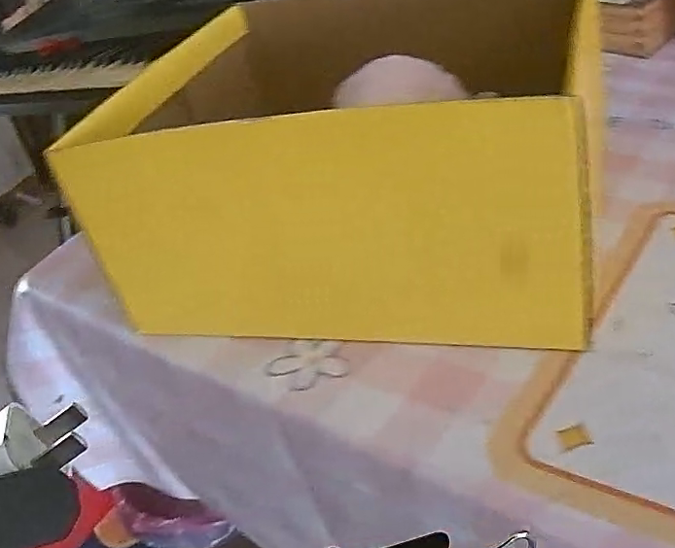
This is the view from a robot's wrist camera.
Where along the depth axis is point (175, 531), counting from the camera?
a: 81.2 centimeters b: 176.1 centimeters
a: 81.2 centimeters
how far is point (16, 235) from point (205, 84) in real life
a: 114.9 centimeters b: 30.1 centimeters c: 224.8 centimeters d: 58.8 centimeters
c: 224.8 centimeters
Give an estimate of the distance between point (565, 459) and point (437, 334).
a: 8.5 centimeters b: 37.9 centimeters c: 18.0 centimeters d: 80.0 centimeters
a: 8.5 centimeters
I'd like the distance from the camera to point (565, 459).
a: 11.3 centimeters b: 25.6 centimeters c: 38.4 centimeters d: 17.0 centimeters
b: 25.6 centimeters
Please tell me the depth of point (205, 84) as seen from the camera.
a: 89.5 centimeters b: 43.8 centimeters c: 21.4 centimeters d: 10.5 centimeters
b: 43.8 centimeters
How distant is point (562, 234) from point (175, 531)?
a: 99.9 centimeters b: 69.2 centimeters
b: 69.2 centimeters
